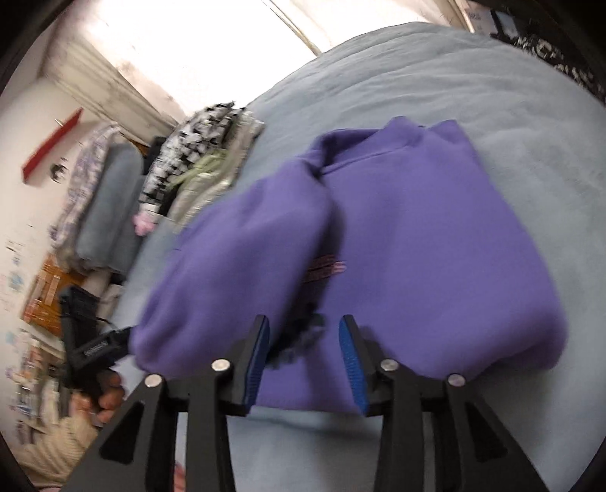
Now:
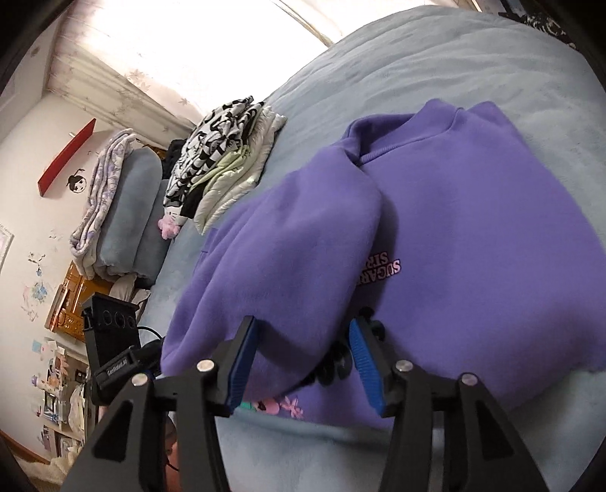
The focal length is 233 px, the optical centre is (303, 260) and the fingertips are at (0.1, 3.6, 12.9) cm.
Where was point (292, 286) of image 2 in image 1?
[244, 281]
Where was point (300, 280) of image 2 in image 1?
[252, 276]
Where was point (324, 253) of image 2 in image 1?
[274, 253]
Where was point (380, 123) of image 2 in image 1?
[345, 137]
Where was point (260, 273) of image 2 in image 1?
[219, 269]
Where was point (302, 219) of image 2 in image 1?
[260, 223]
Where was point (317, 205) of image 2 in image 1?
[275, 211]
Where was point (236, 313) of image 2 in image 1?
[196, 305]
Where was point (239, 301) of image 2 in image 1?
[200, 295]
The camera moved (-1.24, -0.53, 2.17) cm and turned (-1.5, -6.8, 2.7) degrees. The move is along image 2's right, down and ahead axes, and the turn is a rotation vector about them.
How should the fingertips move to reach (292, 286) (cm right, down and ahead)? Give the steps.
In image 1: (244, 281)
Lens distortion: small
Corrected for the turn = (244, 281) rotated by (1.5, 6.8, -2.7) degrees = (274, 277)
Parallax in x = 274 - 292 = -18 px
Pixels from centre = 274 - 303 = -29 px
Depth = (focal length * move right - pixels from centre * move ahead) / parallax = (233 * (-1.24) - (-29) * 2.17) / (-18) = (-288.92 - (-62.93)) / (-18) = -225.99 / (-18) = 12.6 cm
Right of the camera = (x - centre x) * depth / focal length = (292 - 303) * 12.6 / 233 = -0.6 cm
Down from the camera = (y - centre y) * depth / focal length = (286 - 260) * 12.6 / 233 = 1.4 cm
From the fingertips = (right, down, depth) - fingertips = (-0.6, 1.4, 12.6) - (0.1, 3.6, 12.9) = (-0.7, -2.2, -0.3) cm
Between the fingers? no
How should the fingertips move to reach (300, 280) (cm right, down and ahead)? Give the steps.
In image 1: (252, 276)
Lens distortion: small
Corrected for the turn = (252, 276) rotated by (1.5, 6.8, -2.7) degrees = (281, 271)
Parallax in x = 281 - 300 = -19 px
Pixels from centre = 281 - 303 = -22 px
Depth = (focal length * move right - pixels from centre * move ahead) / parallax = (233 * (-1.24) - (-22) * 2.17) / (-19) = (-288.92 - (-47.74)) / (-19) = -241.18 / (-19) = 12.7 cm
Right of the camera = (x - centre x) * depth / focal length = (300 - 303) * 12.7 / 233 = -0.2 cm
Down from the camera = (y - centre y) * depth / focal length = (280 - 260) * 12.7 / 233 = 1.1 cm
From the fingertips = (right, down, depth) - fingertips = (-0.2, 1.1, 12.7) - (0.1, 3.6, 12.9) = (-0.3, -2.5, -0.2) cm
Between the fingers? no
